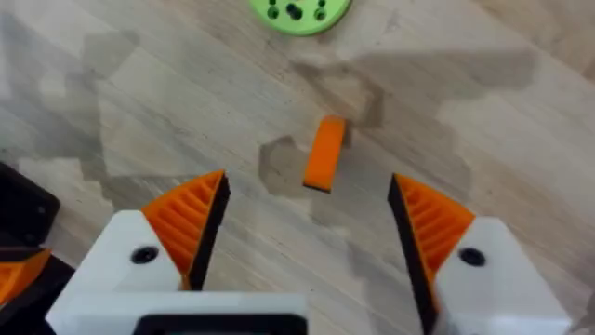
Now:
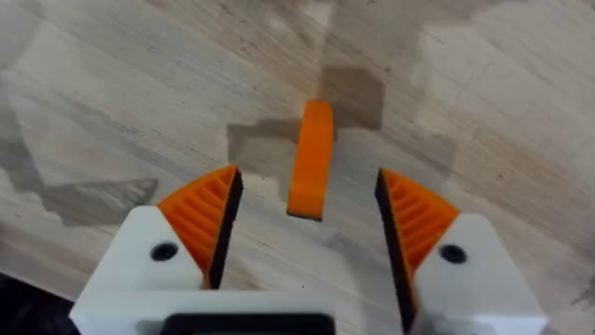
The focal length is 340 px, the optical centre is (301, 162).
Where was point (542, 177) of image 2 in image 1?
[528, 195]
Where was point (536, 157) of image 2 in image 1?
[521, 177]
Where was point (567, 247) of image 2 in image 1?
[559, 268]
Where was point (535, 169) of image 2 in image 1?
[521, 188]
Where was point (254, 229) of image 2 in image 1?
[273, 228]
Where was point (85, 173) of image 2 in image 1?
[141, 167]
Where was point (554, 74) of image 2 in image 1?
[529, 106]
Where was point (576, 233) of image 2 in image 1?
[566, 253]
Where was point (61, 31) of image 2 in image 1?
[147, 54]
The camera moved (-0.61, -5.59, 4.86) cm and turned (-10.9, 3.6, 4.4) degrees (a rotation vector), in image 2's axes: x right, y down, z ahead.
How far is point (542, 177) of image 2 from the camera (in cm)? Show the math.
In image 1: (528, 195)
Lens distortion: small
With the camera's turn undone = (528, 195) rotated by (10.9, -3.6, -4.4) degrees = (499, 114)
Shift in y = 114 - 177 = -63 px
Pixels from centre = 114 - 162 = -48 px
Depth = (focal length * move down - pixels from centre * move ahead) / shift = (340 * (-5.59) - (-48) * 4.86) / (-63) = (-1900.6 - (-233.28)) / (-63) = -1667.32 / (-63) = 26.5 cm
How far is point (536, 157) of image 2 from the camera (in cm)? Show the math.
In image 1: (521, 177)
Lens distortion: small
With the camera's turn undone = (521, 177) rotated by (10.9, -3.6, -4.4) degrees = (493, 97)
Shift in y = 97 - 157 = -60 px
Pixels from centre = 97 - 162 = -65 px
Depth = (focal length * move down - pixels from centre * move ahead) / shift = (340 * (-5.59) - (-65) * 4.86) / (-60) = (-1900.6 - (-315.9)) / (-60) = -1584.7 / (-60) = 26.4 cm
